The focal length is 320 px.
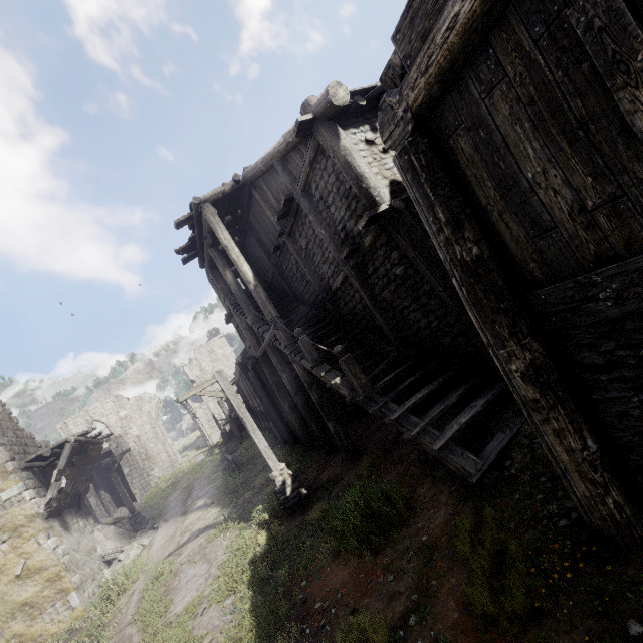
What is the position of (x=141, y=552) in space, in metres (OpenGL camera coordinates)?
(-8.53, -10.90, -15.20)

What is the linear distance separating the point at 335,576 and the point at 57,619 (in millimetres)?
12991

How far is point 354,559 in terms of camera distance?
5.81 meters

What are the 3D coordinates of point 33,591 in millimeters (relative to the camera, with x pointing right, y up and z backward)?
(-10422, -9767, -11641)

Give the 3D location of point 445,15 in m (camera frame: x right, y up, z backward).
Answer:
(1.02, 2.50, -2.63)

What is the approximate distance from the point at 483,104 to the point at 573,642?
15.5 feet

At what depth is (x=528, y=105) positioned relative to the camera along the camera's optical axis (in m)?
2.50

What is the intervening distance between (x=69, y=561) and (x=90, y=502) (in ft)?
62.8

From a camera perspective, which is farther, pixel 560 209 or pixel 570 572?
pixel 570 572

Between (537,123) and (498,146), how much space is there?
0.33 meters

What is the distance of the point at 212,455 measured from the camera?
3008cm

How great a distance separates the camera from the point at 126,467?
97.1ft

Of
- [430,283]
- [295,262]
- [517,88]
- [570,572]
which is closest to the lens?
[517,88]

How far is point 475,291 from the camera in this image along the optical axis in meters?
3.31

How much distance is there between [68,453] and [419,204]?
1744 centimetres

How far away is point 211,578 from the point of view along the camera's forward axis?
326 inches

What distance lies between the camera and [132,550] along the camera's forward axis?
621 inches

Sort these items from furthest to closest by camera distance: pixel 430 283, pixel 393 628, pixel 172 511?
pixel 172 511 > pixel 430 283 > pixel 393 628

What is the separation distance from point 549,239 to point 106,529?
2267 cm

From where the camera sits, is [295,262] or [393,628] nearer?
[393,628]

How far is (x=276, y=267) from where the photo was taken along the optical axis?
46.8ft

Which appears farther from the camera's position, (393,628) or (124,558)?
(124,558)

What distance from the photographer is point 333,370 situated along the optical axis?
8.99 metres
